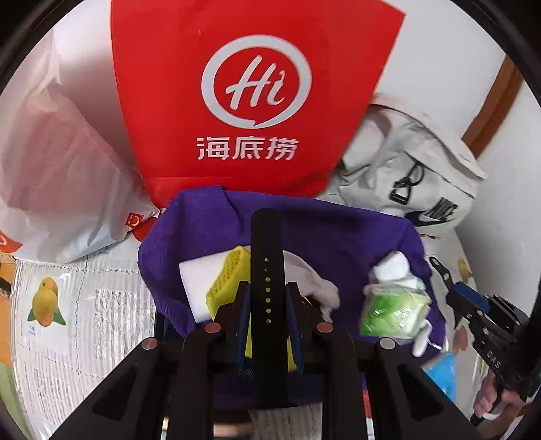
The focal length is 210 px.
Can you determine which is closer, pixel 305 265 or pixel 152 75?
pixel 152 75

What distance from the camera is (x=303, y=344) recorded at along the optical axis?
0.238ft

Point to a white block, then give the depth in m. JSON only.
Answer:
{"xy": [196, 288], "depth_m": 0.161}

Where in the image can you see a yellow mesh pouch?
[230,274]

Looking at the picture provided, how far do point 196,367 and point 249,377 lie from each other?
4.79 inches

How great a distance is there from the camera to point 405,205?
24.4 cm

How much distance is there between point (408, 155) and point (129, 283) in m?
0.359

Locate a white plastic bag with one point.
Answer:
(61,176)

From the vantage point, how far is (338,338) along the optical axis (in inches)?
2.78

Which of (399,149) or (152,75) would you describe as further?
(399,149)

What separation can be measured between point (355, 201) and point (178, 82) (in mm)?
267

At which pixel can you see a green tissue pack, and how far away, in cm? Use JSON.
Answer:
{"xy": [392, 311], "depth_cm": 17.6}

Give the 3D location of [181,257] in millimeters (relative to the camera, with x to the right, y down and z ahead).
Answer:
(-84, 21, 190)

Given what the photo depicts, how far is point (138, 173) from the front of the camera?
0.208m

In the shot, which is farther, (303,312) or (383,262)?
(383,262)

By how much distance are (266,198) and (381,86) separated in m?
0.278

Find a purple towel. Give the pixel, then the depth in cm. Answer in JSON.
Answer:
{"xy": [338, 244], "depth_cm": 25.4}

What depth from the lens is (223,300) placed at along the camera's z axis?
12.9 cm

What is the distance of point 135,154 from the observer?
16.3 cm

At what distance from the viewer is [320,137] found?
18.7 centimetres

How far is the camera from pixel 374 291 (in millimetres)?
186

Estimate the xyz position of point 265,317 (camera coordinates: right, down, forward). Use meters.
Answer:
(-0.001, 0.047, 0.112)
